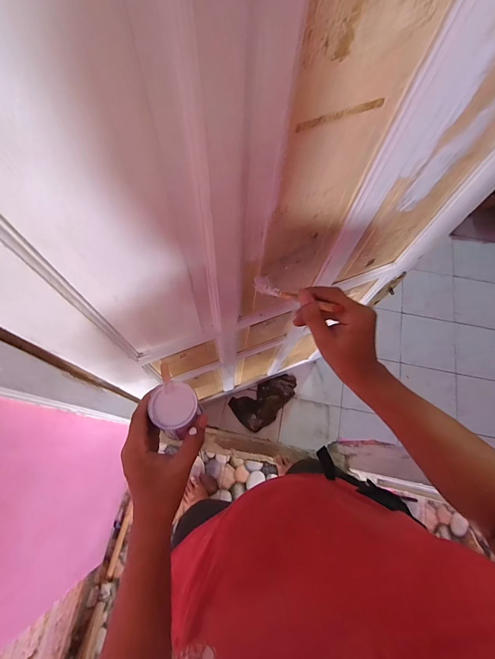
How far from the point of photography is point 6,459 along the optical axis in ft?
1.906

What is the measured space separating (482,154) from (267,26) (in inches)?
17.58

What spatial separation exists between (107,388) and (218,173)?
0.646 metres

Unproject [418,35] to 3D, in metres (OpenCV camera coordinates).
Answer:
(0.140, -0.244, 0.281)

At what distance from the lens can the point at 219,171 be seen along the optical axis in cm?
31.1

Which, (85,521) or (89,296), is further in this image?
(85,521)

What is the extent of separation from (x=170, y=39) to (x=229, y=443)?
136.8cm

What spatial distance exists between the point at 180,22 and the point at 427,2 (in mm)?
195

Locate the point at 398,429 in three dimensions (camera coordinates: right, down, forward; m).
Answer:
(0.186, 0.123, 0.423)

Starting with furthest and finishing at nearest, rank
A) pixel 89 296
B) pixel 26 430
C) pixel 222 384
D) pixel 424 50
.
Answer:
pixel 222 384
pixel 26 430
pixel 89 296
pixel 424 50

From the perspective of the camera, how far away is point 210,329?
2.341 feet

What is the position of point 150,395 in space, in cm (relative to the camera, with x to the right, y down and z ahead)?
(-11.5, 7.7, 39.0)

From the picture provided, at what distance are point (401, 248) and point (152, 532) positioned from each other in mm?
687

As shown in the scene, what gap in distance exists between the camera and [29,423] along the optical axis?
0.633 metres

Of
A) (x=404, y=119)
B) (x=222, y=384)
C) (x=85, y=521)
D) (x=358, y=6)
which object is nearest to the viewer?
(x=358, y=6)

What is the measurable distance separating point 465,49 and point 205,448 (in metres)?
1.351

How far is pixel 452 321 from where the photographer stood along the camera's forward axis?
81.54 inches

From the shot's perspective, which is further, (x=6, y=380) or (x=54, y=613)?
(x=54, y=613)

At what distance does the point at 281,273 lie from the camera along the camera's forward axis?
0.595 meters

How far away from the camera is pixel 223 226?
1.288ft

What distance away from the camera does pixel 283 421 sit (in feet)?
5.883

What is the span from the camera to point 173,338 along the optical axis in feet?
2.235

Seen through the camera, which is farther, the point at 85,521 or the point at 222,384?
the point at 222,384
